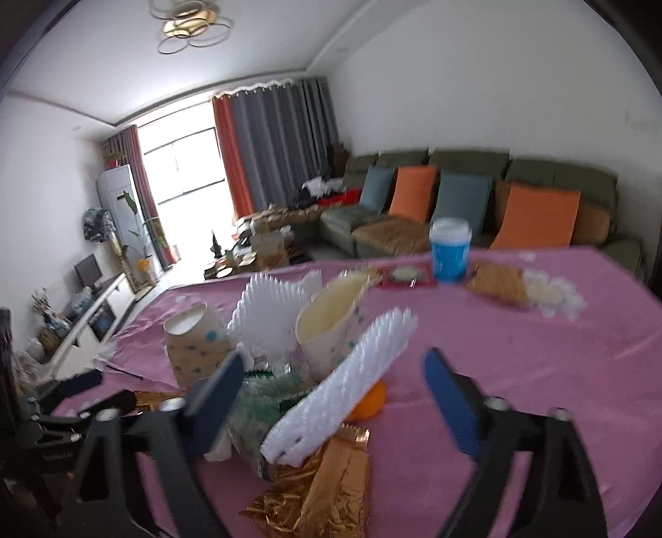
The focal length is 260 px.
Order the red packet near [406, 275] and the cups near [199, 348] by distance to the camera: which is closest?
cups
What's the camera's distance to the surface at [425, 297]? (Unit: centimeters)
28.2
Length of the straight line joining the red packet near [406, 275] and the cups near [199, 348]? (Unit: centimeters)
25.7
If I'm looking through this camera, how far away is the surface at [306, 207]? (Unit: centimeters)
250.5
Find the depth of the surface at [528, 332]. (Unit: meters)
0.194
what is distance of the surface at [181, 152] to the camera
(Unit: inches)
109.4
